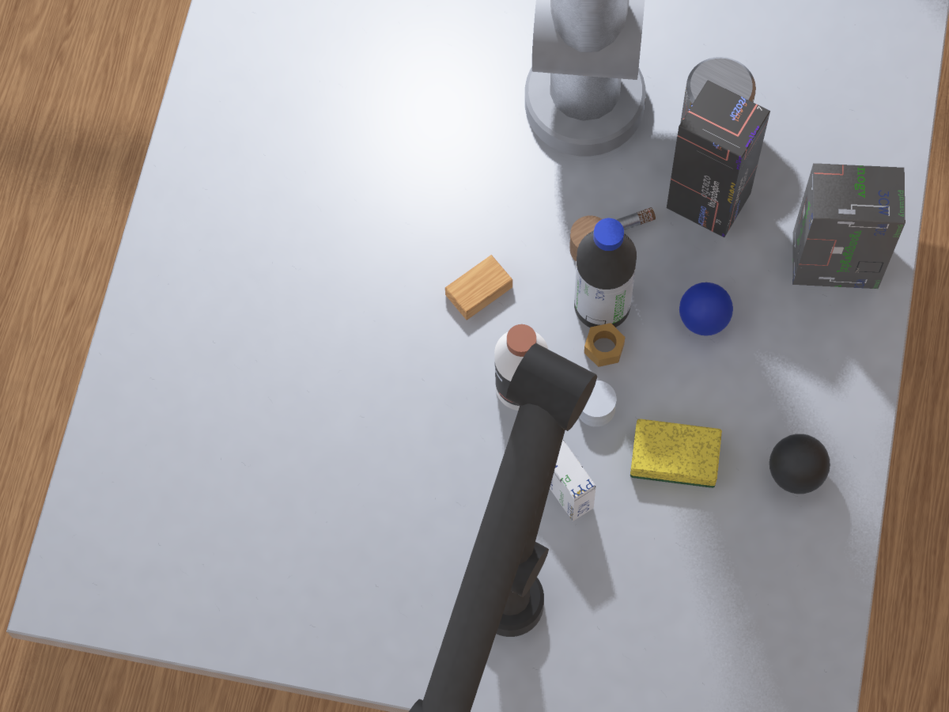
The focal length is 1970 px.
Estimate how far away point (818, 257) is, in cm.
205.8
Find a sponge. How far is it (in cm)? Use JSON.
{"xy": [676, 453], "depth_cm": 203.2}
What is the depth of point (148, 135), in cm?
313.2
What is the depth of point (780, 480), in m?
2.004
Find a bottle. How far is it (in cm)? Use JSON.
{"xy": [604, 274], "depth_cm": 198.9}
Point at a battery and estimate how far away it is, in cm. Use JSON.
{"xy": [637, 218], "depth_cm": 214.6}
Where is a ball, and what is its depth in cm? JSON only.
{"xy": [705, 308], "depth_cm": 206.0}
